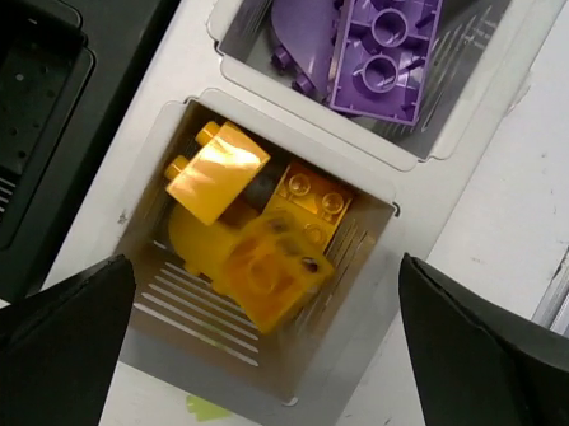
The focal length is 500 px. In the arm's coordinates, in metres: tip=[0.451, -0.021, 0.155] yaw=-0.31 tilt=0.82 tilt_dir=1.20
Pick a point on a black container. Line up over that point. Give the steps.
Black container: pixel (27, 9)
Spot straight below the gripper: (262, 242)
Offset right in the image ≈ -0.073 m
Offset up in the image ≈ 0.077 m
Image right, in the arm's axes = (cos(yaw), sin(yaw)) = (cos(-0.31), sin(-0.31)) = (0.952, -0.305)
Image up, in the arm's axes = (-sin(yaw), cos(yaw)) = (0.305, 0.952)
Move = offset right × image right + offset up × image up = -0.073 × (0.952, -0.305) + 0.077 × (0.305, 0.952) = (-0.046, 0.096) m
Goal = tip + move = (0.451, -0.021) + (-0.046, 0.096) = (0.405, 0.075) m
Distance to move = √((-0.046)² + 0.096²) = 0.106 m
Lined up before the move (within 0.02 m)? 0.106 ≥ 0.02, so no
